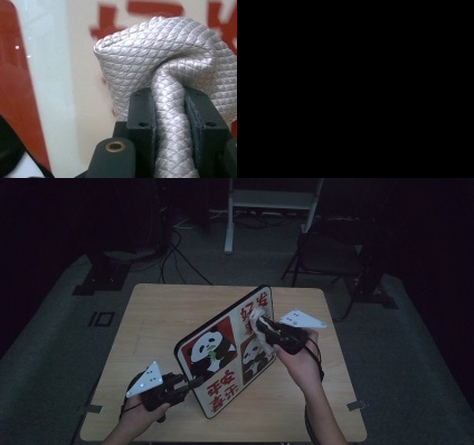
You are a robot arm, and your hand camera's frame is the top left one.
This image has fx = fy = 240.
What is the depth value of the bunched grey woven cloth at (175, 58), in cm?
approximately 9.5 cm
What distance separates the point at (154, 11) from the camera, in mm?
approximately 124 mm
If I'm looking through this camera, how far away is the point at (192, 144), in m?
approximately 0.083 m
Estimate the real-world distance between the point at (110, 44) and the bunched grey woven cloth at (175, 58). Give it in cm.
approximately 2.6 cm
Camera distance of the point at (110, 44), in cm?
approximately 9.5 cm
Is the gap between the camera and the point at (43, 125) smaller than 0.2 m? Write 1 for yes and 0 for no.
1
